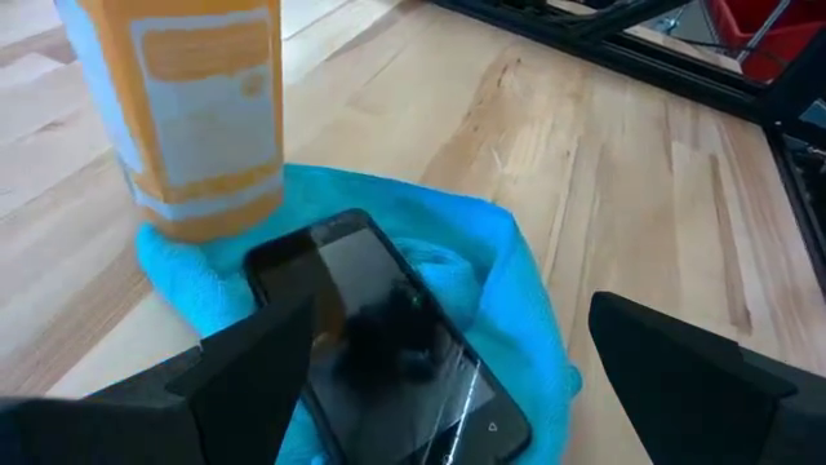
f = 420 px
lateral correction for the cloth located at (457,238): right
Image vertical correction to aim the gripper at the phone: down
side offset from the fingertips to the phone: 1.4 cm left
the phone along-axis offset from the fingertips: 4.2 cm
the cloth offset from the fingertips along pointing direction: 12.8 cm
